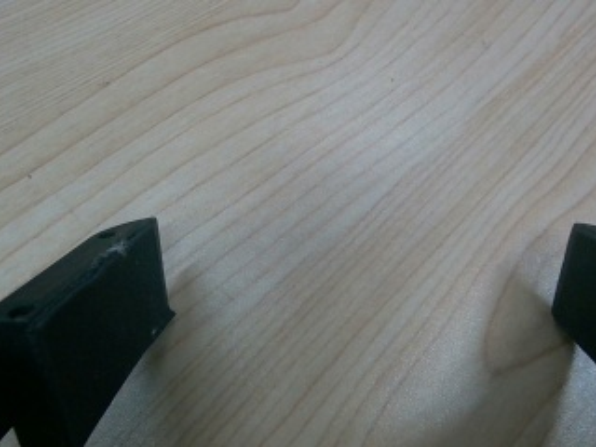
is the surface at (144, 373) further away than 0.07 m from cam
Yep

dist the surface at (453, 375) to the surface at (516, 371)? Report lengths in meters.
About 0.015 m

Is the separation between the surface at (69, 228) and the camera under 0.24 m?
Yep

